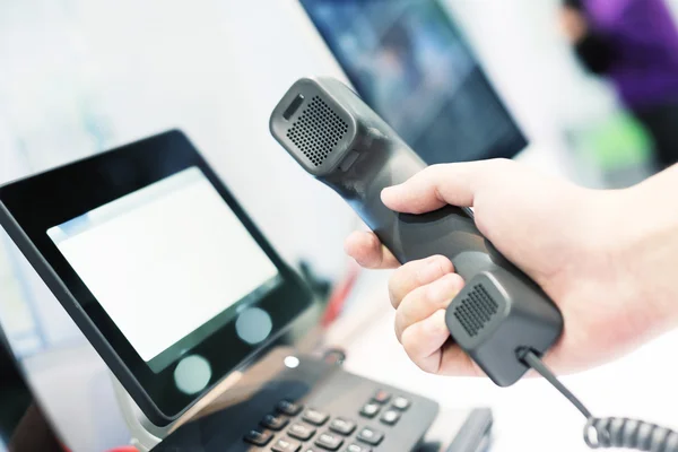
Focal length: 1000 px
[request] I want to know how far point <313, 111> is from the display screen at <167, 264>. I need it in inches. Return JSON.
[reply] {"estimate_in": 6}
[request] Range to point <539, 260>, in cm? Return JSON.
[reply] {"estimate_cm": 67}
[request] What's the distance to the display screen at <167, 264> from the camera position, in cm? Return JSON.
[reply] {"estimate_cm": 70}
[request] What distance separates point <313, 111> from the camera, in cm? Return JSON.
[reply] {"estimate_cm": 68}
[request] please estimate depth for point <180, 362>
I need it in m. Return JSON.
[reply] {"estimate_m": 0.67}
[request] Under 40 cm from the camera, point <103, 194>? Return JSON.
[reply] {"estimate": false}
